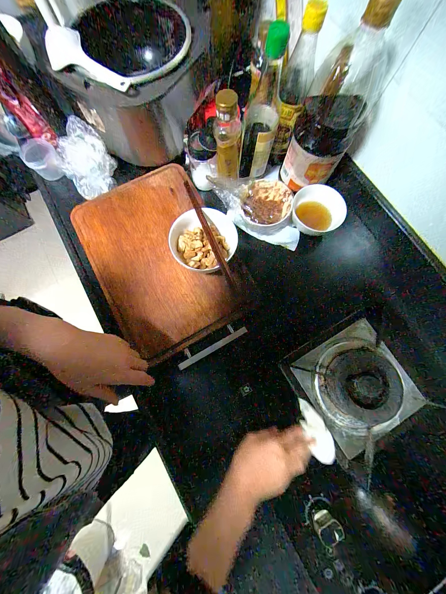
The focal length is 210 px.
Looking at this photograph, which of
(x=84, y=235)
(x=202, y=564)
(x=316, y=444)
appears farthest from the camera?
(x=84, y=235)

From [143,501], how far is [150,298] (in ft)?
4.38

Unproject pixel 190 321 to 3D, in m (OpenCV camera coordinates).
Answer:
(-0.064, 0.049, 0.420)

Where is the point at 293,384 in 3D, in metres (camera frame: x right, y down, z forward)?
(0.135, 0.170, 0.410)

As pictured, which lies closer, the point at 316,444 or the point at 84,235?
the point at 316,444

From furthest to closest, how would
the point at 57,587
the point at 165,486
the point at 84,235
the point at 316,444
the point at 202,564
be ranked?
the point at 165,486 → the point at 57,587 → the point at 84,235 → the point at 316,444 → the point at 202,564

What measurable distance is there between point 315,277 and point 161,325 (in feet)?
1.08

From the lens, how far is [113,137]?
1.495 ft

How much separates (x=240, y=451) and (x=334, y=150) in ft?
1.78

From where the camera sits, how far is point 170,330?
0.42m

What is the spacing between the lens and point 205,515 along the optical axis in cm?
27.5

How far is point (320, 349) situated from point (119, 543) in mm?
1408

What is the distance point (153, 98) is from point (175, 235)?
9.53 inches

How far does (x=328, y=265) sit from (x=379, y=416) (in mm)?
291

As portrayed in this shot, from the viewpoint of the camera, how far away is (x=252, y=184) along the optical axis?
18.17 inches

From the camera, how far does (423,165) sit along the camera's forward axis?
18.18 inches

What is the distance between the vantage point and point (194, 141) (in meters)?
0.42

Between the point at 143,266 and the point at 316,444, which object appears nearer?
the point at 316,444

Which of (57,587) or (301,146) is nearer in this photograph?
(301,146)

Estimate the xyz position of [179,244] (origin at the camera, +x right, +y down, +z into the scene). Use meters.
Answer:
(-0.087, -0.104, 0.420)

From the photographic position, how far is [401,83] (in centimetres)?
34.9

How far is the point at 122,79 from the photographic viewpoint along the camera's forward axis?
14.17 inches

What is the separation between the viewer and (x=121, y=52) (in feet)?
1.62
